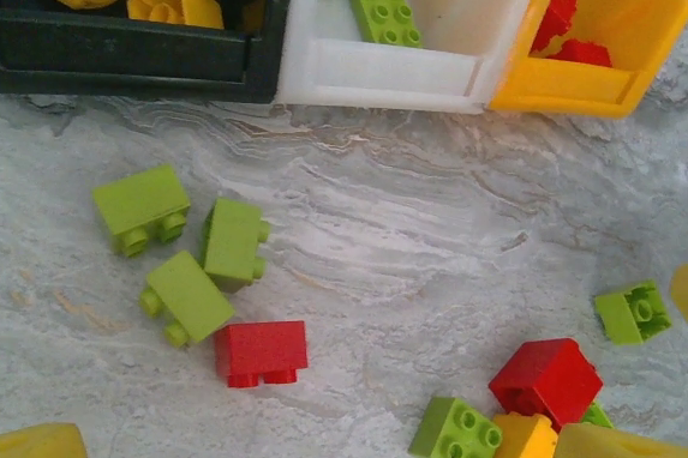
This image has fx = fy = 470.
Question: left or right: which way must the black container at column 13, row 42 be moved to line up with the gripper?
Answer: right

Question: Does the lowest green brick at column 456, row 440 appear to the left or to the right of the black container at column 13, row 42 in the frame?
Answer: right

Question: which direction does the small red plastic brick at column 548, row 378 need to be dragged to reach the black container at column 13, row 42, right or left?
Answer: left

Question: As seen in the frame, should the small red plastic brick at column 548, row 378 be carried up or down to reach the black container at column 13, row 42?
Answer: up

Question: If the gripper moves 6 centimetres forward, will its fingertips overshoot the small red plastic brick at column 548, row 378?
Answer: no

Question: Does forward motion of 20 centimetres put the gripper's fingertips on the far side of the point level with the lowest green brick at column 456, row 440?
Answer: yes

Question: To get the black container at column 13, row 42 onto the lowest green brick at column 456, row 440, is the required image direction down or up?
Answer: down

